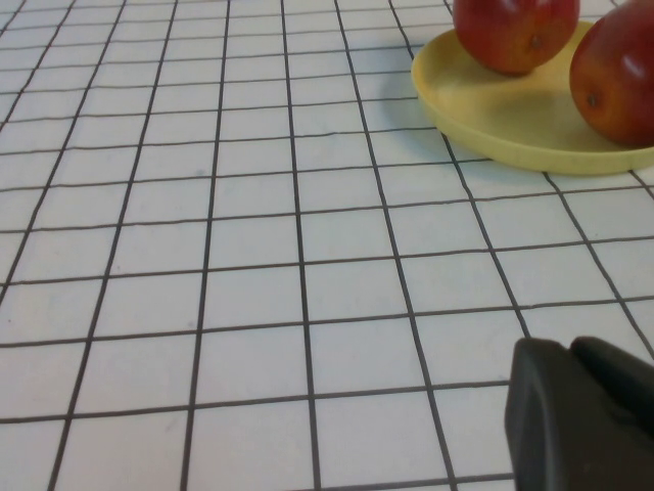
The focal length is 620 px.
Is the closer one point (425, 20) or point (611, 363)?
point (611, 363)

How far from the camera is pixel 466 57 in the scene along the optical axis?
0.456m

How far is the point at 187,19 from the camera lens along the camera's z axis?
0.551 meters

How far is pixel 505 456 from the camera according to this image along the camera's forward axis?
0.237 meters

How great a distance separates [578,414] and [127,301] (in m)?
0.256

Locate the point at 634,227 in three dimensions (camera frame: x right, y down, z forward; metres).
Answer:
(0.165, -0.014, 0.330)

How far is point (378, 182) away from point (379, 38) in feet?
0.652

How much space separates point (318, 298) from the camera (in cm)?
30.0

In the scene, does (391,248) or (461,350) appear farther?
(391,248)

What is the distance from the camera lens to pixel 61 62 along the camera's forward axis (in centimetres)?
49.1

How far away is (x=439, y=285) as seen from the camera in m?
0.304

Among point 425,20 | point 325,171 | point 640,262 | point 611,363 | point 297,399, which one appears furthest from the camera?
point 425,20

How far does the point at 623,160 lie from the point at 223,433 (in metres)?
0.262

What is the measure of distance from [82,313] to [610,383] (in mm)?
260

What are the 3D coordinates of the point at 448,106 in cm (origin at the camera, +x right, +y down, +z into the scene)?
(8.5, -10.0, 42.1)

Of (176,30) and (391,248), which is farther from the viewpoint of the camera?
(176,30)

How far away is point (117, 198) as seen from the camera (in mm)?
362

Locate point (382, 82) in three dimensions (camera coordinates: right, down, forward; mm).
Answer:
(44, -127, 457)

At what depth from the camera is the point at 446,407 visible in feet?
0.831

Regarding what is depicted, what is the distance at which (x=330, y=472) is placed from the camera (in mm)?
235

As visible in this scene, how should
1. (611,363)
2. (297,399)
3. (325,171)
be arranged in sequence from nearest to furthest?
(611,363) < (297,399) < (325,171)

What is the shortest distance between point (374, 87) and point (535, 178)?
14.6 cm

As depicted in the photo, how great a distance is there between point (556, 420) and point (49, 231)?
0.320m
